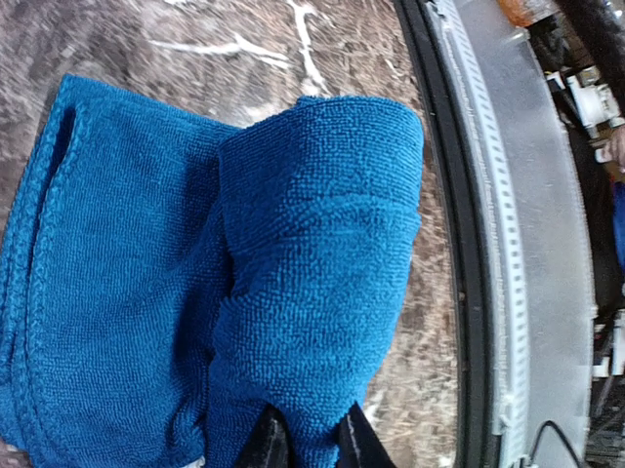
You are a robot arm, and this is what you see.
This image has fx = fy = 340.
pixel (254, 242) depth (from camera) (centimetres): 8.8
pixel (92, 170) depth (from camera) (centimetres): 9.5
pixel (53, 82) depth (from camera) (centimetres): 9.6
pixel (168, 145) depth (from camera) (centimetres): 11.0
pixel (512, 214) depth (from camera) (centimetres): 26.4
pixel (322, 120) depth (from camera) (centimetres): 7.9
